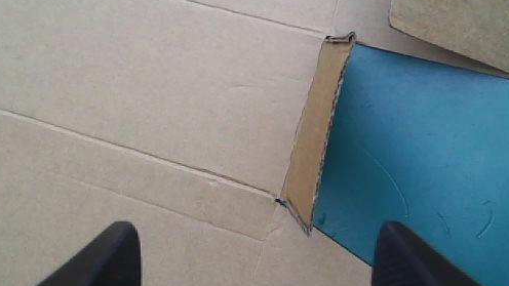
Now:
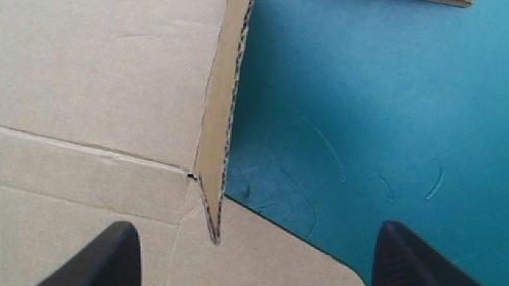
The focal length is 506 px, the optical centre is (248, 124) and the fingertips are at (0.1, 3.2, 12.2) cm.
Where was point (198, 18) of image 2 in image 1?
[294, 76]
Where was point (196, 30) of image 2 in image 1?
[291, 84]
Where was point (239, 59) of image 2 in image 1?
[335, 101]
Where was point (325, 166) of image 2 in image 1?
[391, 202]
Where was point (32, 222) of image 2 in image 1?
[148, 229]
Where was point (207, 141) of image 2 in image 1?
[298, 168]
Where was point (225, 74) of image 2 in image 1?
[318, 114]
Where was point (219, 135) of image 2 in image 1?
[312, 158]
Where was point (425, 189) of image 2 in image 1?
[477, 228]
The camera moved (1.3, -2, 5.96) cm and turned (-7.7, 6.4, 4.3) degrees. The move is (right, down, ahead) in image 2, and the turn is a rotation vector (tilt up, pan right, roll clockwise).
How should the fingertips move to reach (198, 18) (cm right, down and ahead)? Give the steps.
Same point in image 1: (294, 76)
Lens distortion: small
Corrected for the turn = (294, 76) rotated by (7.7, -6.4, -4.3) degrees = (231, 5)
Parallax in x = 231 − 198 = 33 px
Pixels from centre = 231 − 248 = -17 px
Depth = (focal length × move right − pixels from centre × move ahead) / parallax = (506 × 1.3 − (-17) × 5.96) / 33 = (657.8 − (-101.32)) / 33 = 759.12 / 33 = 23.0 cm
Right of the camera = (x − centre x) × depth / focal length = (198 − 248) × 23.0 / 506 = -2.3 cm
Down from the camera = (y − centre y) × depth / focal length = (18 − 124) × 23.0 / 506 = -4.8 cm
Offset = (right, down, depth) − fingertips = (-2.3, -4.8, 23.0) − (0.1, 3.2, 12.2) = (-2.4, -8.0, 10.8) cm
Between the fingers? no
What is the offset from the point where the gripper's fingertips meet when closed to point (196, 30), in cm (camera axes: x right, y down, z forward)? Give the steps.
Same point in image 1: (291, 84)
Lens distortion: small
Corrected for the turn = (291, 84) rotated by (7.7, -6.4, -4.3) degrees = (229, 14)
Parallax in x = 229 − 196 = 33 px
Pixels from centre = 229 − 248 = -19 px
Depth = (focal length × move right − pixels from centre × move ahead) / parallax = (506 × 1.3 − (-19) × 5.96) / 33 = (657.8 − (-113.24)) / 33 = 771.04 / 33 = 23.4 cm
Right of the camera = (x − centre x) × depth / focal length = (196 − 248) × 23.4 / 506 = -2.4 cm
Down from the camera = (y − centre y) × depth / focal length = (30 − 124) × 23.4 / 506 = -4.3 cm
Offset = (right, down, depth) − fingertips = (-2.4, -4.3, 23.4) − (0.1, 3.2, 12.2) = (-2.5, -7.5, 11.2) cm
Between the fingers? no
